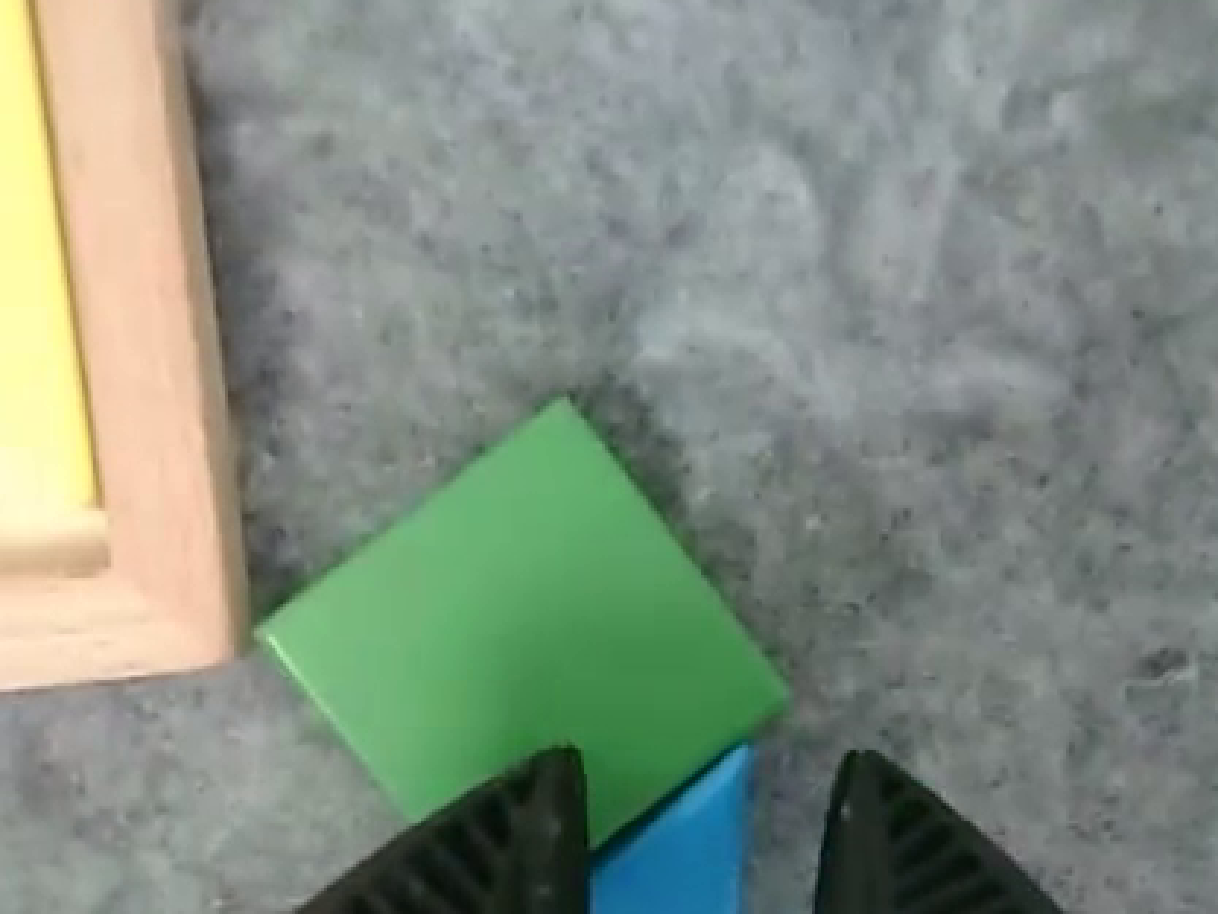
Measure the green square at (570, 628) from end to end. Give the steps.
True span ≈ 3.5 cm
Edges: (376, 776), (679, 547)
Apparent span = √((679 − 376)² + (776 − 547)²) = 380 px
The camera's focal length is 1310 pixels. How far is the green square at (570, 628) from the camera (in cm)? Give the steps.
Distance from the camera = focal length × true span / apparent span = 1310 × 3.5 / 380 = 12.1 cm
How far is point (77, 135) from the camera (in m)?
0.112
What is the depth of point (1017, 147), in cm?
12.7
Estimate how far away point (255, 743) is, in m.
0.128
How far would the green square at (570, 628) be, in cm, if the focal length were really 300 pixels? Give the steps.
Distance from the camera = focal length × true span / apparent span = 300 × 3.5 / 380 = 2.8 cm
